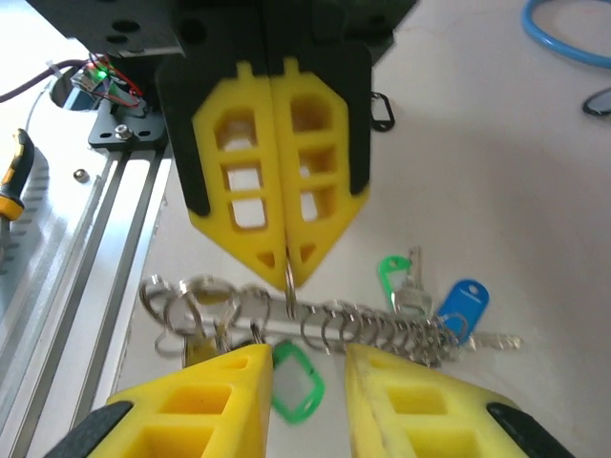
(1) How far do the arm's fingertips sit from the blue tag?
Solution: 157mm
